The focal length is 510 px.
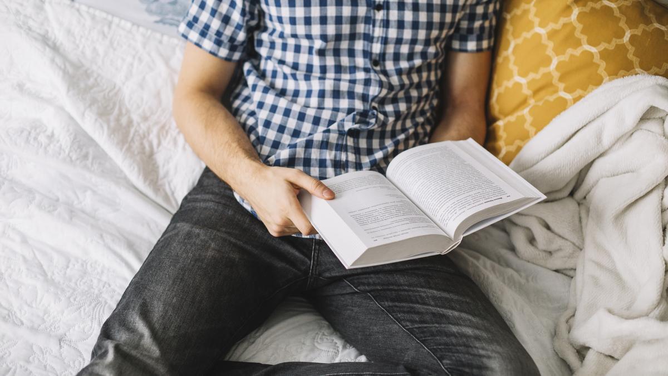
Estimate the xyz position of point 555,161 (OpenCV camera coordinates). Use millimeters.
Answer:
(434, -52, 1001)

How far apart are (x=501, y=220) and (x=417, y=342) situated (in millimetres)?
397

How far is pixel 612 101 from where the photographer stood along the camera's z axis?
965 mm

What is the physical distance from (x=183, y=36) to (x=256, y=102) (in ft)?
0.67

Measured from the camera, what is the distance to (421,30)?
105 centimetres

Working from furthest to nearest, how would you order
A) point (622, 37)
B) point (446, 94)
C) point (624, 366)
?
point (446, 94) > point (622, 37) > point (624, 366)

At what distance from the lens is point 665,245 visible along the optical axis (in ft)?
2.85

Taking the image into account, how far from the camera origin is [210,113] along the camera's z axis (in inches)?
40.6

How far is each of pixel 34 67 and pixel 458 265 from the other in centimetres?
101

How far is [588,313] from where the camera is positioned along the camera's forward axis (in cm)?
90

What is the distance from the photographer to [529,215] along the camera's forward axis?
1034mm

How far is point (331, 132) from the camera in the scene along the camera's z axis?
100 cm

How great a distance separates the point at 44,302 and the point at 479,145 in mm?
825

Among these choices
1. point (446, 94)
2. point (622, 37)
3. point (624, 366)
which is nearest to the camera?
point (624, 366)

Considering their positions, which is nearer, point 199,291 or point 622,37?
point 199,291

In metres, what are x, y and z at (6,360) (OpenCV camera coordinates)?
(-0.51, 0.27, 0.79)

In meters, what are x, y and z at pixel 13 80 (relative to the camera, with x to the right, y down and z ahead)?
(-0.70, -0.24, 1.12)

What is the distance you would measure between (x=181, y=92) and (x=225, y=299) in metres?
0.49

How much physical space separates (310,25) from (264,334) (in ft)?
1.94

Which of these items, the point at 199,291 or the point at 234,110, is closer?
the point at 199,291

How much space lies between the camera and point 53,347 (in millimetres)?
822

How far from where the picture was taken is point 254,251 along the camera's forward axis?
923mm

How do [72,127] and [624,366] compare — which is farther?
[72,127]
